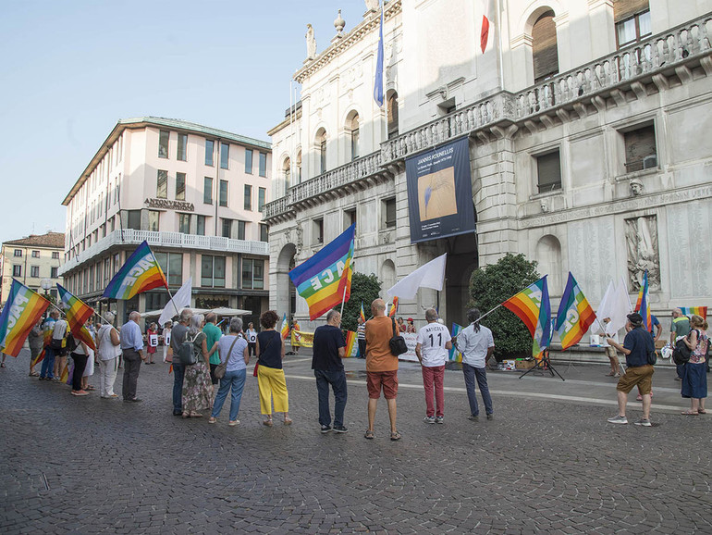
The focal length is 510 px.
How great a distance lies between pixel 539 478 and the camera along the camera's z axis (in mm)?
5504

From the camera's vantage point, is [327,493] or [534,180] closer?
[327,493]

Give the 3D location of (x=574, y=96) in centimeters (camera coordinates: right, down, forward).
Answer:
(756, -589, 1772)

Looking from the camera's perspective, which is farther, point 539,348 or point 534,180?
point 534,180

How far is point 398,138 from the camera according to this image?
2436 cm

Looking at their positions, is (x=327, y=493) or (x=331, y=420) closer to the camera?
(x=327, y=493)

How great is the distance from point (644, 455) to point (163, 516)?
5509 mm

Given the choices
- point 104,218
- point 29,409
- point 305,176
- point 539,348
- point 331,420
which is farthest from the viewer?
point 104,218

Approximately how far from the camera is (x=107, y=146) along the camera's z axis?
5256cm

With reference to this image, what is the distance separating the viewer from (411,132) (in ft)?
77.3

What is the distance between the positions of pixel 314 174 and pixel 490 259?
17.1 meters

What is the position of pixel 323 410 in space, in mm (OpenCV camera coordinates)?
(-499, 2172, 7797)

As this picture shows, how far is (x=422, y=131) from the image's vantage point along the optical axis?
75.5ft

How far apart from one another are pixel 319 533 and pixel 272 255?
3315 centimetres

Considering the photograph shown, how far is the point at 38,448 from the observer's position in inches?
274

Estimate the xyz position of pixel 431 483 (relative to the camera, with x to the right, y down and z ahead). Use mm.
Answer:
(785, 2250, 5344)

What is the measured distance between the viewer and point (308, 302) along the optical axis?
38.1 feet

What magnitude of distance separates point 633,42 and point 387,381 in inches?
636

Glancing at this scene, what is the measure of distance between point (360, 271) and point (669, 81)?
53.4 feet

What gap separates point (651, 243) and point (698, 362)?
817 centimetres

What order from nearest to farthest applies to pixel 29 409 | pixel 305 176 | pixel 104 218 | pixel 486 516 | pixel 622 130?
pixel 486 516 < pixel 29 409 < pixel 622 130 < pixel 305 176 < pixel 104 218

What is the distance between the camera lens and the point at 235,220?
5212 centimetres

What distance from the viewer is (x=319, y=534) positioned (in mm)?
4148
